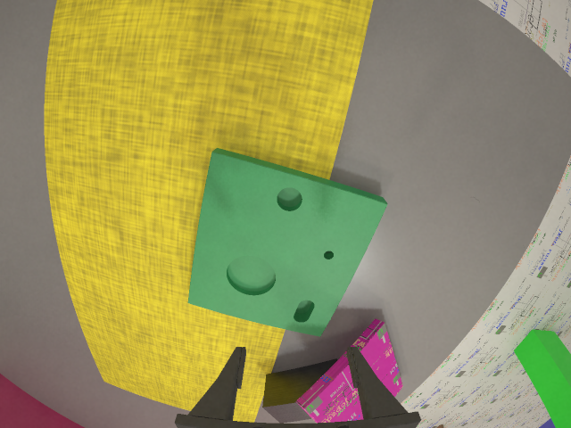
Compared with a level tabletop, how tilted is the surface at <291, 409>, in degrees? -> 0 degrees
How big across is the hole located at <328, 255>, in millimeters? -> 8 millimeters
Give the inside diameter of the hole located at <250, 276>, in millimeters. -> 39 millimeters
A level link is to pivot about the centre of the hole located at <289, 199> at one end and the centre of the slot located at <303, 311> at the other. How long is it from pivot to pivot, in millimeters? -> 103 millimeters
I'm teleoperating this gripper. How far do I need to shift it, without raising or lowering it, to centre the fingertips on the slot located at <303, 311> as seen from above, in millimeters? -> 42 millimeters
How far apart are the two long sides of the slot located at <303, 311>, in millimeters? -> 14 millimeters
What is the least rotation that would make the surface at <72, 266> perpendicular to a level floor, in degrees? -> 90 degrees
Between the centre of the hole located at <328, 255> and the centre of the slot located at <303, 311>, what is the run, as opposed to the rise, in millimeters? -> 60 millimeters
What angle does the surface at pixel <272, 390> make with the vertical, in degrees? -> 0 degrees
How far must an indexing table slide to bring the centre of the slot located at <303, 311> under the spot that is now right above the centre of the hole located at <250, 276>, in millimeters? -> 56 millimeters
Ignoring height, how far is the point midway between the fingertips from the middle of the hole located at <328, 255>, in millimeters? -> 28 millimeters
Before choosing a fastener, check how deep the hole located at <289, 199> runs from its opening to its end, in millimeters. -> 8 millimeters
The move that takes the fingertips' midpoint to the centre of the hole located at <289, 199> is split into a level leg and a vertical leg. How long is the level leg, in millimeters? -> 61 millimeters
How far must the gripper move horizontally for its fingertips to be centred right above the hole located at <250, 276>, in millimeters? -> 37 millimeters
